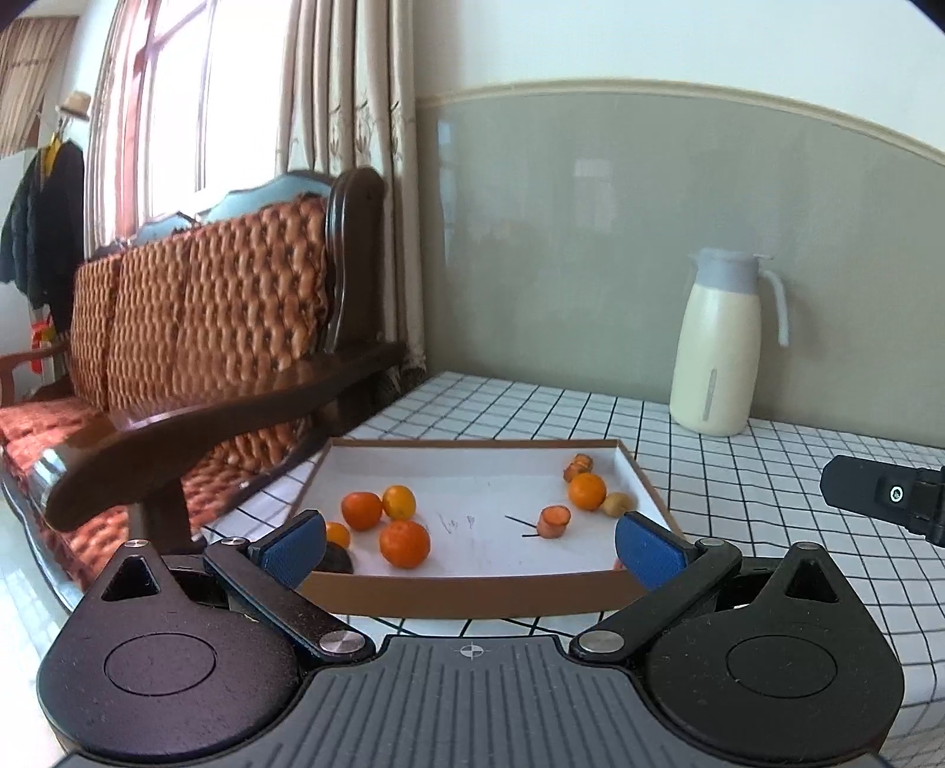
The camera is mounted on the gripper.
- For the cream jug near (720, 337) to come early in a sideways sweep across the picture, which side should the sweep start on, left or right?
- right
- If I flick the small yellow-brown fruit near (615, 502) sideways toward whichever left-or-right border of the image is farthest, does it go left or right?
- left
- Looking at this photo's reflection in a mirror, which side of the picture is the small yellow-brown fruit near (615, 502) on, left or right?
- left
